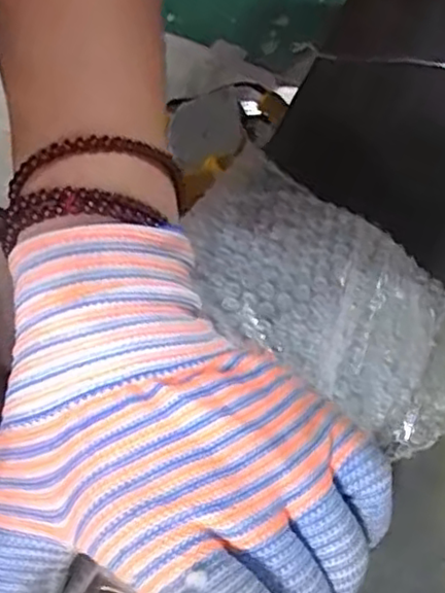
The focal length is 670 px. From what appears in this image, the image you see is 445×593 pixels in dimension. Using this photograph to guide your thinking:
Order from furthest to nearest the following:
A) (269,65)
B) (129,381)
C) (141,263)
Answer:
1. (269,65)
2. (141,263)
3. (129,381)

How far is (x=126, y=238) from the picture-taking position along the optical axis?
0.699ft

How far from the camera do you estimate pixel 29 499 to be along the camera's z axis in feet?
0.62

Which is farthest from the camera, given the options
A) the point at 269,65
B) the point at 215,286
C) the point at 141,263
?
the point at 269,65

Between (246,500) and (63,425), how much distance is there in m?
0.05

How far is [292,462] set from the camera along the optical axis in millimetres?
183

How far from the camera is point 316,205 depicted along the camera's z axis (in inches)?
11.04

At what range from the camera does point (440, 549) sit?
214 mm

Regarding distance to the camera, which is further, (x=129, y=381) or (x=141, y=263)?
(x=141, y=263)

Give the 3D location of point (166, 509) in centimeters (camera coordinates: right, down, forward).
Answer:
(-1.3, 5.3, 16.5)

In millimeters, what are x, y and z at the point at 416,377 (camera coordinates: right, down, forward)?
(68, 28, 226)

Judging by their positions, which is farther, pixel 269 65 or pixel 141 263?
pixel 269 65

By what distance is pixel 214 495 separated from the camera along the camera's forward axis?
16.9cm

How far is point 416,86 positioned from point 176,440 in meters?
0.21

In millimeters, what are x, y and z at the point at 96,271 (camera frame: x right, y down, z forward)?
(-36, -7, 206)

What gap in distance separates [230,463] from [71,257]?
78 millimetres

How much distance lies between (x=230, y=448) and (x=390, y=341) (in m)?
0.09

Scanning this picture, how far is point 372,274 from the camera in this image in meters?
0.25

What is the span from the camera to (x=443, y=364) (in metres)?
0.23

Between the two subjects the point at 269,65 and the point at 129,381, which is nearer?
the point at 129,381

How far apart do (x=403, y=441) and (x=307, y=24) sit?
1423mm

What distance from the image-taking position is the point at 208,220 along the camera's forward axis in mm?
277
